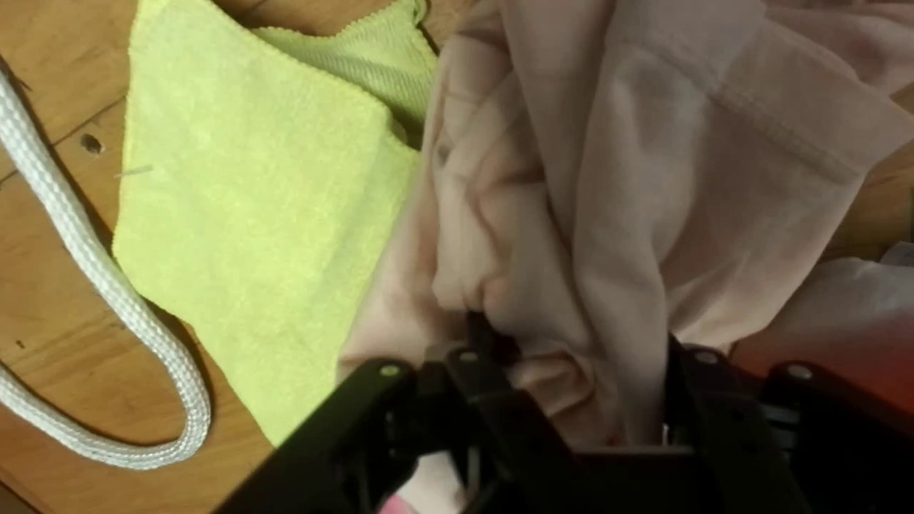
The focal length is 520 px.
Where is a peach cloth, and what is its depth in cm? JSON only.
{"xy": [628, 207], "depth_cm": 12.8}
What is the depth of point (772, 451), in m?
0.087
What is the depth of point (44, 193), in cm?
24.2
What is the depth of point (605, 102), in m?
0.129
